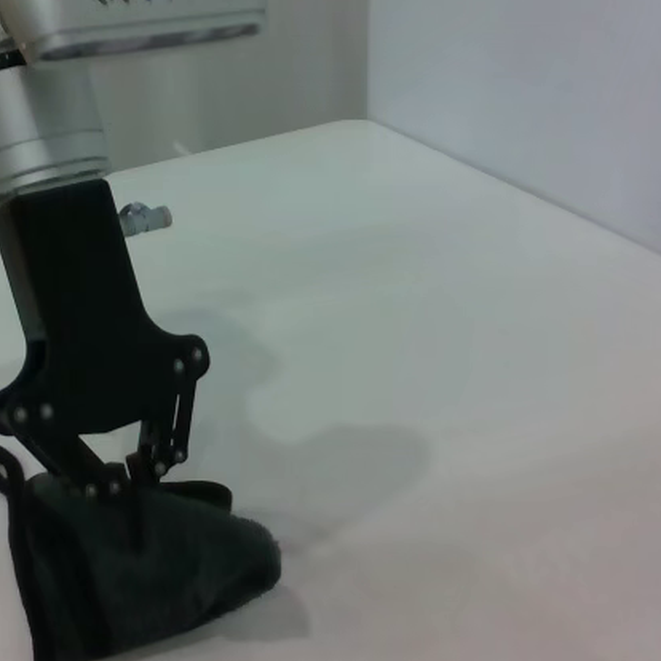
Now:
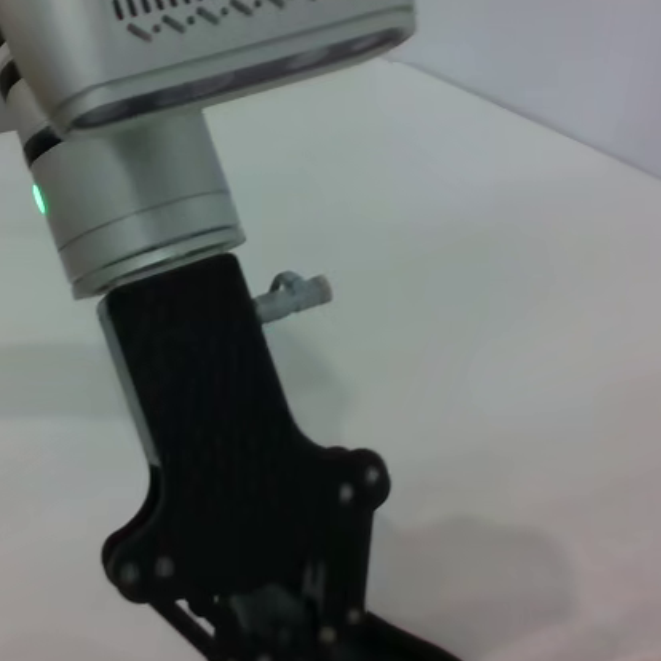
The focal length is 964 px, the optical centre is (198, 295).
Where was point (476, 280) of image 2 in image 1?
[475, 348]
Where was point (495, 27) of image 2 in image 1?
[493, 99]
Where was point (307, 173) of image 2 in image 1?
[306, 238]
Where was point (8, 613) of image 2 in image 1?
out of view
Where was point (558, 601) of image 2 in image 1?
out of view
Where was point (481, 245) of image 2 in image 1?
[480, 313]
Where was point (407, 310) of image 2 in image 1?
[406, 377]
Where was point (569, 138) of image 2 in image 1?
[567, 208]
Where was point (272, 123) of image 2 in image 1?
[271, 189]
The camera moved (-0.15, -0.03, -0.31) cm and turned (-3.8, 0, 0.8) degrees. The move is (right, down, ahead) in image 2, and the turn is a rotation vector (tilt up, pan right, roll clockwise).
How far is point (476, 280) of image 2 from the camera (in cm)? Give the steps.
In image 1: (475, 348)
Lens distortion: small
Corrected for the turn = (475, 348) rotated by (3.8, 0, -0.8) degrees = (475, 280)
Shift in x = 475 - 476 = -1 px, too small to triangulate
Depth: about 53.9 cm
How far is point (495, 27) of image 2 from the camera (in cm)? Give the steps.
In image 1: (493, 99)
Lens distortion: small
Corrected for the turn = (493, 99) rotated by (3.8, 0, -0.8) degrees = (494, 27)
Shift in x = 494 - 495 = -1 px, too small to triangulate
Depth: about 70.7 cm
